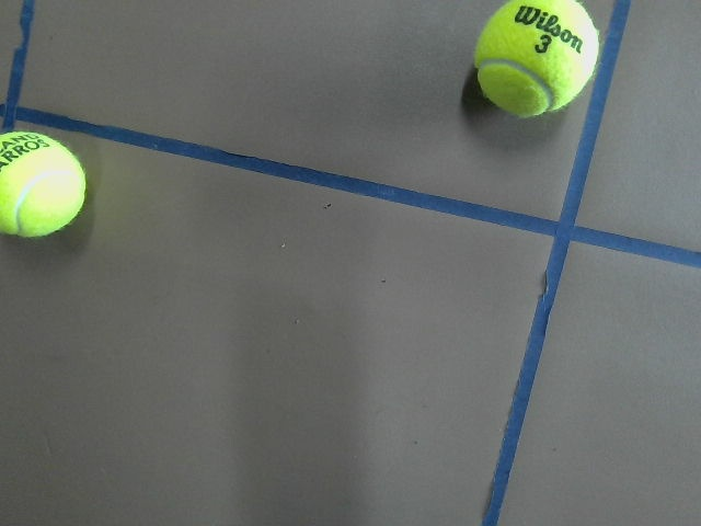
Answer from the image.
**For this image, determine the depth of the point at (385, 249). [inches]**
13.7 in

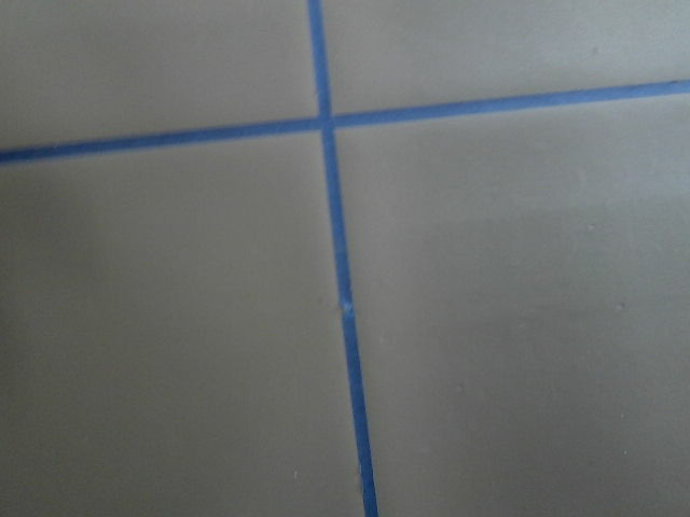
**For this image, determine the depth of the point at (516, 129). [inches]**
14.6 in

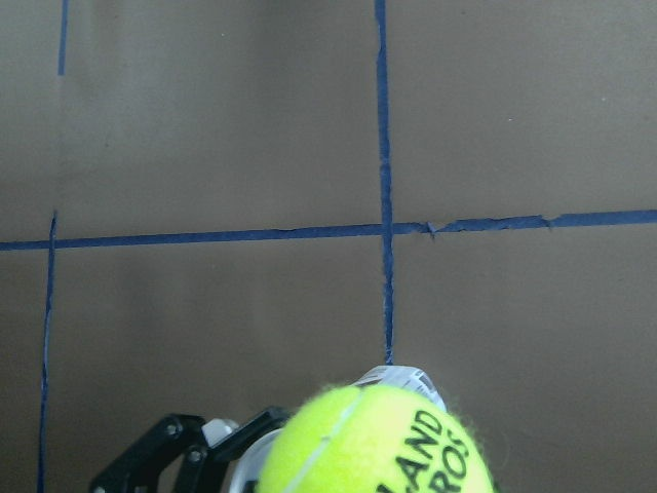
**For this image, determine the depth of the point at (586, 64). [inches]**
14.7 in

